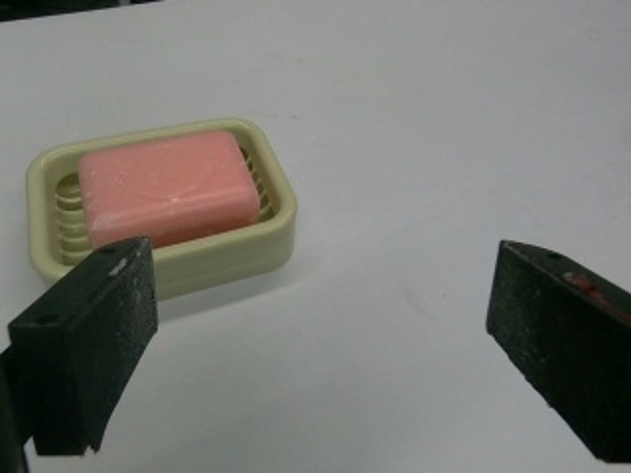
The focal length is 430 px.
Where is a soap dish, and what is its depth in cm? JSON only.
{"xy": [200, 263], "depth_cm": 19.6}
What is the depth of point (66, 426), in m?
0.066
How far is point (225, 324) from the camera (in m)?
0.203
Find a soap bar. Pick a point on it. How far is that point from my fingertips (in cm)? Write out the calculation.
Where the fingertips would meet: at (316, 265), depth ≈ 11.4 cm
Soap bar: at (168, 190), depth ≈ 19.1 cm
Ahead = object depth − fingertip depth = 19.1 − 11.4 = 7.7 cm
Right of the fingertips ≈ -5.9 cm
Down from the fingertips ≈ -2.8 cm
Total distance = √(ahead² + right² + down²) = √(7.7² + (-5.9)² + (-2.8)²) = 10.1 cm
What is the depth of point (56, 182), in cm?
21.7
